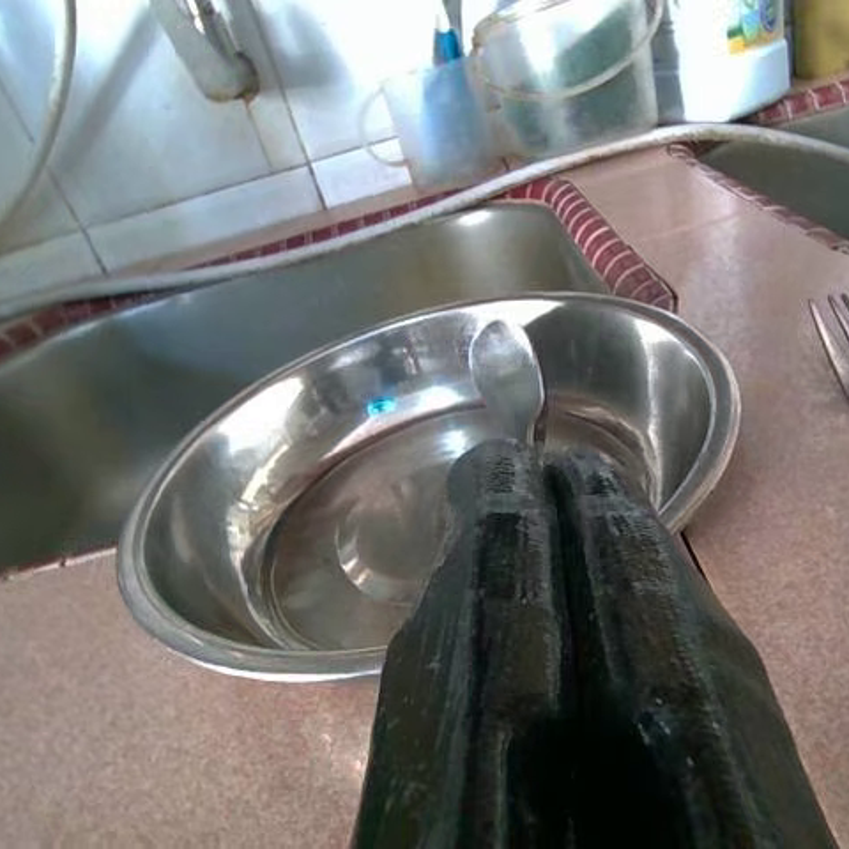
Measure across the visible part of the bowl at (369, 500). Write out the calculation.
Actual span ≈ 14.8 cm
Edge pixels: (133, 612), (707, 341)
Span in pixels = √((707 - 133)² + (612 - 341)²) = 635 px
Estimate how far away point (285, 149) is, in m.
0.552
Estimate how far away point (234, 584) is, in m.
0.186
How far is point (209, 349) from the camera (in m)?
0.529
